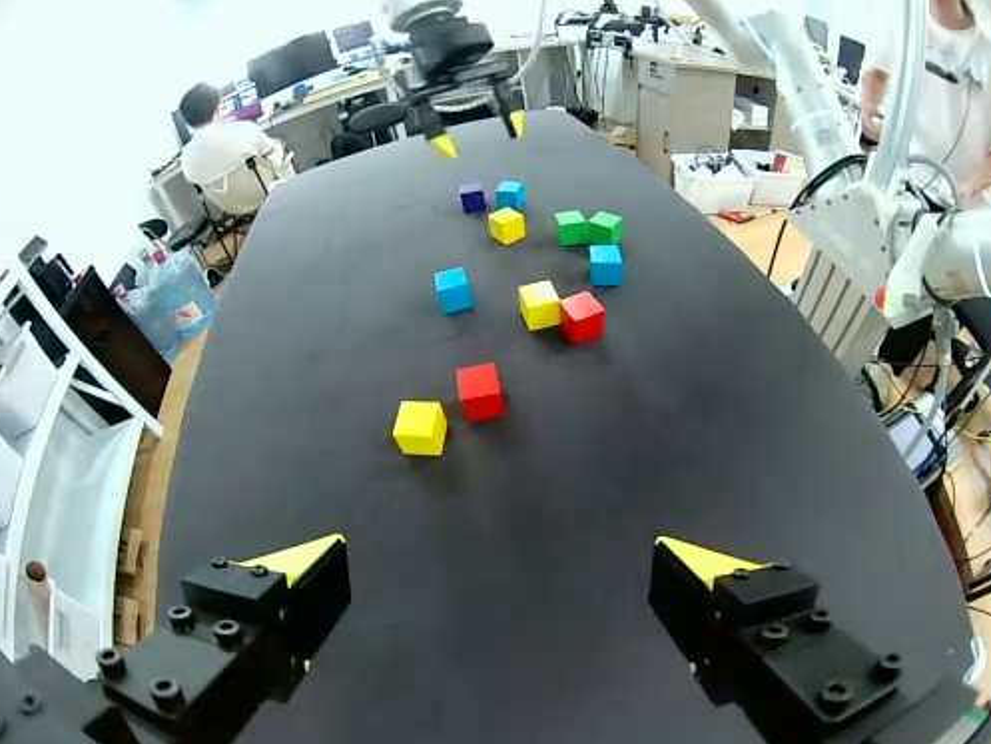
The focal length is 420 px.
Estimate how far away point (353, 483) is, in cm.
31.0
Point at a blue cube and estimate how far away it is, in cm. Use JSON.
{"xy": [453, 290], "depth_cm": 39.3}
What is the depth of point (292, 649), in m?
0.068
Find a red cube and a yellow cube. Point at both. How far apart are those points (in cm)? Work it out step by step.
Red cube: at (481, 391), depth ≈ 31.2 cm
Yellow cube: at (423, 421), depth ≈ 30.2 cm
Difference in the image plane ≈ 4.7 cm
Depth difference = 31.2 - 30.2 = 1.0 cm
Distance = sqrt(difference in the image plane^2 + depth difference^2) = sqrt(4.7^2 + 1.0^2) = 4.8 cm
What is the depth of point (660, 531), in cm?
25.7
